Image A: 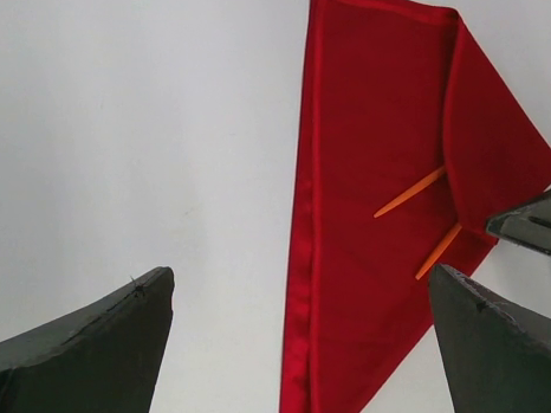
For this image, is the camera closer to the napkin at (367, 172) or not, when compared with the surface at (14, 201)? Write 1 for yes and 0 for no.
0

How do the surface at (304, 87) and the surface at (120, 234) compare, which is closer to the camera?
the surface at (120, 234)

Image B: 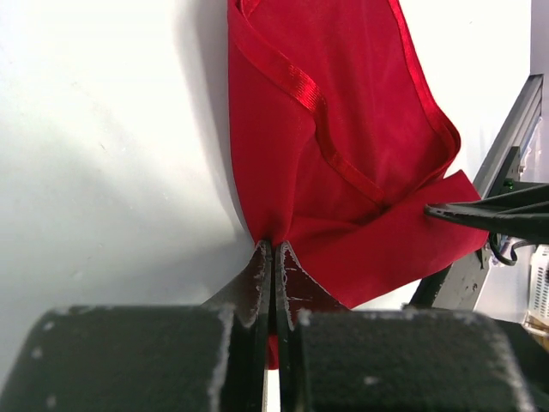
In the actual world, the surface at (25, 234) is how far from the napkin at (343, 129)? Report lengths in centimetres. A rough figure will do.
15 cm

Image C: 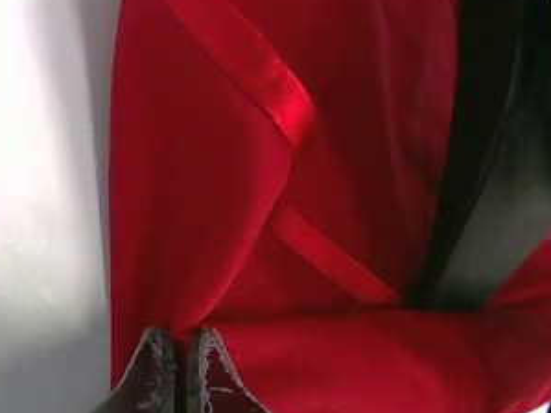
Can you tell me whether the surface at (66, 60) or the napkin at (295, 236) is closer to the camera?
the surface at (66, 60)

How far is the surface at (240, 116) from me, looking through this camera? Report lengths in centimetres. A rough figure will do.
15 cm

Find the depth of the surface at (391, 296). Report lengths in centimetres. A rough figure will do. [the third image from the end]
42 cm

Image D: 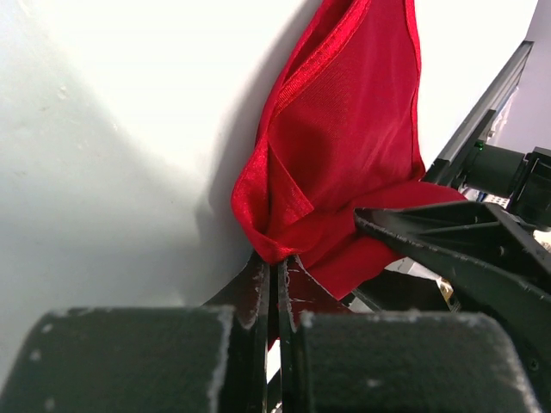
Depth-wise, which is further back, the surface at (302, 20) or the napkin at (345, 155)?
the napkin at (345, 155)

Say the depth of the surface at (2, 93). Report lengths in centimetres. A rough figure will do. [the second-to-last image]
13 cm

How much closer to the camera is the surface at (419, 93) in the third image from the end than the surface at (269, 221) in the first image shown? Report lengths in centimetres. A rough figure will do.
16 cm

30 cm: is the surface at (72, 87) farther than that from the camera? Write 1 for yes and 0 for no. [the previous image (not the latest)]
0

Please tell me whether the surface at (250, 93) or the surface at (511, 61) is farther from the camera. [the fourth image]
the surface at (511, 61)

